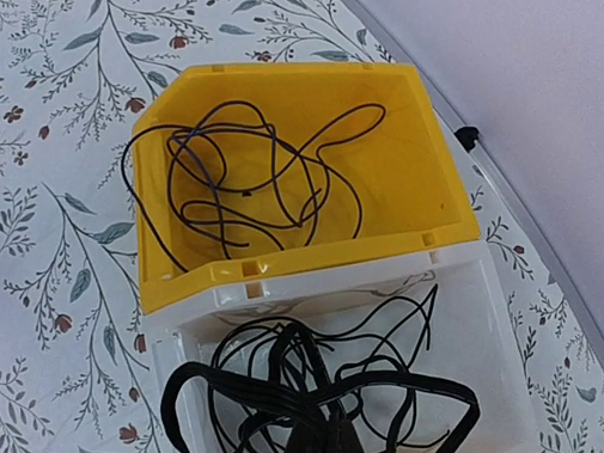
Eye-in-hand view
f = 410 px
Operator: Which one's further back, the surface at (415, 436) or the surface at (336, 57)?
Robot: the surface at (336, 57)
Operator: what depth is the surface at (185, 212) at
I need it in centimeters. Don't use digits.
Robot: twenty-five centimetres
Operator: In this picture, how far from the camera is the surface at (577, 353) (centimeters)? Don't use digits.
Robot: twenty-seven centimetres
Operator: Give me the depth of the surface at (239, 418). I need it in centimeters. Don't use digits.
Robot: twenty-one centimetres
Operator: Is the surface at (153, 404) out past 10 centimetres from the camera?
Robot: yes
